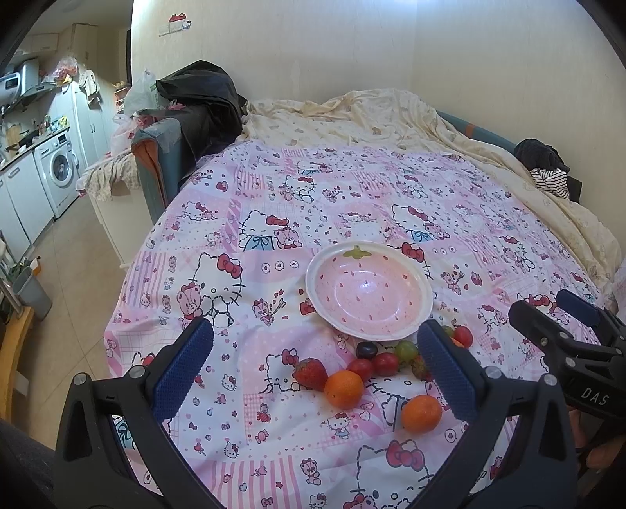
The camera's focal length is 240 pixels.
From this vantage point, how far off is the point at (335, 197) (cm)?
57.8 cm

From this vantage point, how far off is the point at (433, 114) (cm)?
120.6 cm

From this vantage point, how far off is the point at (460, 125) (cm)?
108.6 cm

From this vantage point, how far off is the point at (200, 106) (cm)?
84.6 cm

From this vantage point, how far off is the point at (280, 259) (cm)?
38.4 cm

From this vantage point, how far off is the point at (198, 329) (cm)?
9.5 cm

